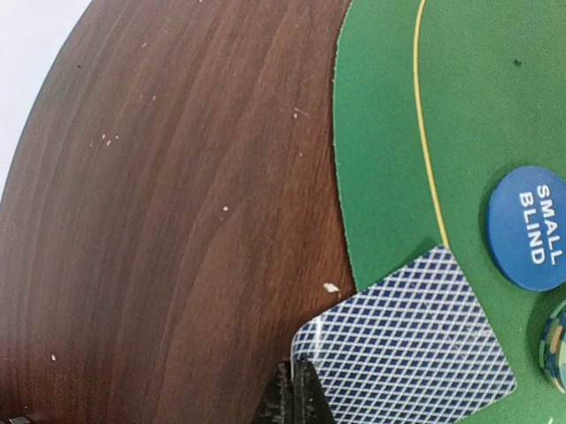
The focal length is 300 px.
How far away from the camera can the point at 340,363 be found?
3.87 inches

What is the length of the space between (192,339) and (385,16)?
0.584ft

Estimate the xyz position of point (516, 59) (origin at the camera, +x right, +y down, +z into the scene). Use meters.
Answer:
(0.110, -0.079, 0.101)

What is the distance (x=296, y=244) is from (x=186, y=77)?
11.0 centimetres

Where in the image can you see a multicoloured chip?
[557,344]

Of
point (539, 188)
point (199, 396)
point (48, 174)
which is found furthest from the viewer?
point (48, 174)

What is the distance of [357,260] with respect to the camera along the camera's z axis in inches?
4.11

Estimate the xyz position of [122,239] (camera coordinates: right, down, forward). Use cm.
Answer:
(-8.5, 0.9, 13.3)

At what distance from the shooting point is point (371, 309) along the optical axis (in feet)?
0.327

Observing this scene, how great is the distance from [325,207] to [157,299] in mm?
84

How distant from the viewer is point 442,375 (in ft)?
0.284

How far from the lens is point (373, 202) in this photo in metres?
0.107

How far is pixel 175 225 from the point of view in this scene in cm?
12.7

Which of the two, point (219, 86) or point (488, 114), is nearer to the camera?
point (488, 114)

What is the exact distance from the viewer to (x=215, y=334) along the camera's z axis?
0.373ft

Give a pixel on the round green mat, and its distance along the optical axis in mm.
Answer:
[389,132], 110 mm

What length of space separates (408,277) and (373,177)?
1.53 inches

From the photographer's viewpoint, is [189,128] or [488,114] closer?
[488,114]

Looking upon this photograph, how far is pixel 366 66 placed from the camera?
11.7 centimetres
